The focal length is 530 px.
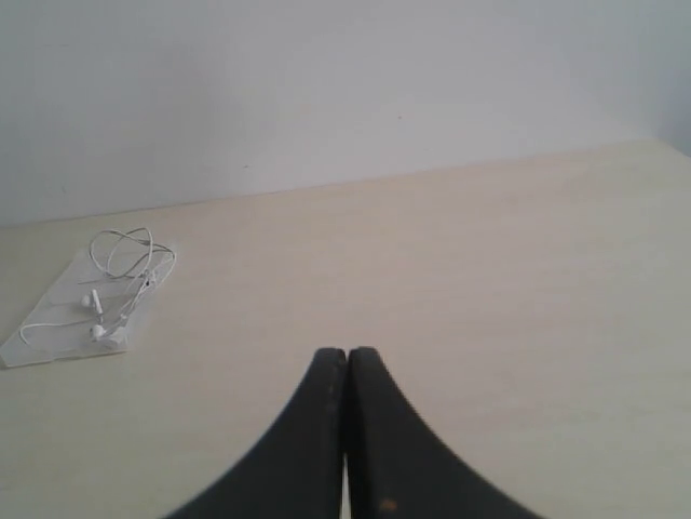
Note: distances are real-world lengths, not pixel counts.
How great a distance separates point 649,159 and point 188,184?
23.10 inches

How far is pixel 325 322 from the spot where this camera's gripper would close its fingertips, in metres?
0.344

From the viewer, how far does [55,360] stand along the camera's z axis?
465 mm

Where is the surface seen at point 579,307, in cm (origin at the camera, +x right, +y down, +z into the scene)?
(19.1, 5.6, 43.6)

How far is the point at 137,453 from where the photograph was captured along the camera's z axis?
1.195ft

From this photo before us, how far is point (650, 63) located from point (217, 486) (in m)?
0.729

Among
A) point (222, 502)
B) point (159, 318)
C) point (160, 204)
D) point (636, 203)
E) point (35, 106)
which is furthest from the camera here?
point (160, 204)

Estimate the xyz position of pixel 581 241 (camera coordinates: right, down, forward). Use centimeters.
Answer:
(23.1, 0.3, 52.0)

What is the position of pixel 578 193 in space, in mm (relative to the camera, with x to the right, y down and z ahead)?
(265, -51, 607)

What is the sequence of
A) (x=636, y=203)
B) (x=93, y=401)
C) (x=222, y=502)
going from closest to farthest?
(x=222, y=502)
(x=93, y=401)
(x=636, y=203)

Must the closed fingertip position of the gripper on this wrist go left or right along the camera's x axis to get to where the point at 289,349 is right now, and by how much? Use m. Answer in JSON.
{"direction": "left", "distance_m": 0.044}

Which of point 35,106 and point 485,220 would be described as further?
point 35,106

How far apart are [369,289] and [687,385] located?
9.94 inches

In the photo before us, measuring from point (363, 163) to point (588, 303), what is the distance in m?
0.354

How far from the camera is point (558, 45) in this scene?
2.054ft

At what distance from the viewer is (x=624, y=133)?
2.276ft

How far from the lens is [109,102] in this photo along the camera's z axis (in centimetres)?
65.0

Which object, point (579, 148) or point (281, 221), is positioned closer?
point (281, 221)

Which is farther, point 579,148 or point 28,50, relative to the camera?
point 579,148

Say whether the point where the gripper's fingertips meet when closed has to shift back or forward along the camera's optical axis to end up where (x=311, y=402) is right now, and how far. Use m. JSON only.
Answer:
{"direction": "back", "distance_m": 0.029}

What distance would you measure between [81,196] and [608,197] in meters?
0.657

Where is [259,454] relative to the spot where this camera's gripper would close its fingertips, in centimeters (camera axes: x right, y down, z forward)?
(-1.1, -0.1, -4.5)

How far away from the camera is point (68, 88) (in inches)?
25.13

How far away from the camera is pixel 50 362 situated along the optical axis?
463 millimetres

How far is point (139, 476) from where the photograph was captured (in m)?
0.348

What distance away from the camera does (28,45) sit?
0.611m
